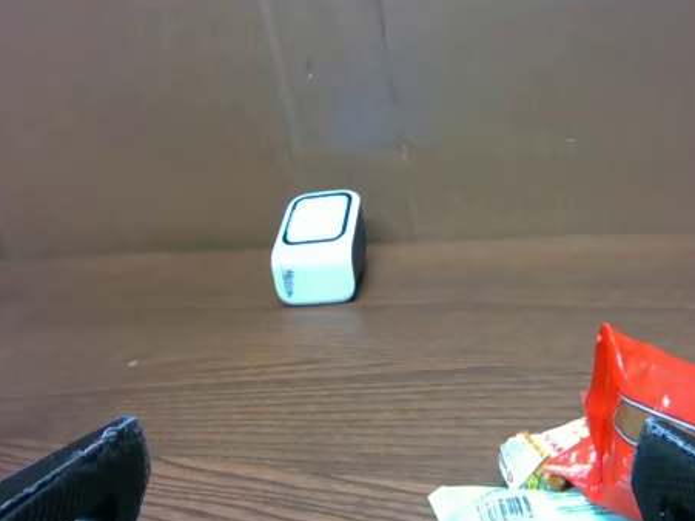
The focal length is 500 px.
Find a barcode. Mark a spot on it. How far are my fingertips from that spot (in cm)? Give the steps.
Where the fingertips would meet: at (387, 446), depth ≈ 9.5 cm
Barcode: at (501, 510), depth ≈ 21.5 cm
Forward = object depth - fingertip depth = 21.5 - 9.5 = 12.0 cm
Right of the fingertips ≈ 4.9 cm
Down from the fingertips ≈ 7.2 cm
Total distance = √(forward² + right² + down²) = √(12.0² + 4.9² + 7.2²) = 14.8 cm
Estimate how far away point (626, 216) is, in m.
0.58
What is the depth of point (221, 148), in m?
0.68
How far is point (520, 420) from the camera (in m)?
0.35
